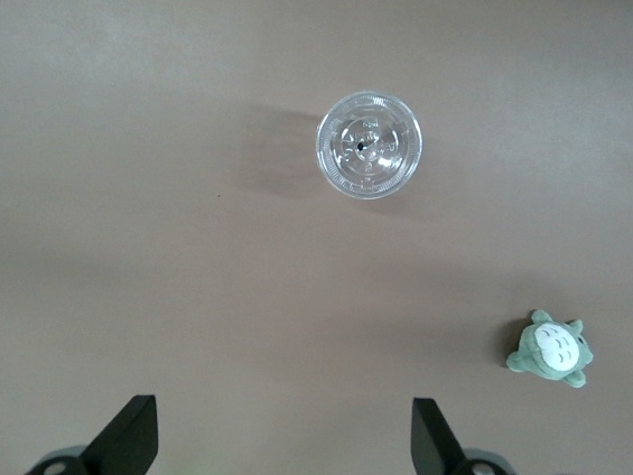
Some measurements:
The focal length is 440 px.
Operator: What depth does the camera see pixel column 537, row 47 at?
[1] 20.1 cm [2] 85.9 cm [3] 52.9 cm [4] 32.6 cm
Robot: [3] 52.9 cm
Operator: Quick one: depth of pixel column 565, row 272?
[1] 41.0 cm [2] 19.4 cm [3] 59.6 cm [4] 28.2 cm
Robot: [3] 59.6 cm
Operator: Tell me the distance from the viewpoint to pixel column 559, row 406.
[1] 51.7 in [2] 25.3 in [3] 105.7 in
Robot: [2] 25.3 in
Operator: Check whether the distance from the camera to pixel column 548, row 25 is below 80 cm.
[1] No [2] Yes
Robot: [2] Yes
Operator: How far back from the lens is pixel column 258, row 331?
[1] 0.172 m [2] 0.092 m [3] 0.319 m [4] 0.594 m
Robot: [4] 0.594 m
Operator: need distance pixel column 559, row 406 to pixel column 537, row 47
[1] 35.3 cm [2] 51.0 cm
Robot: [2] 51.0 cm
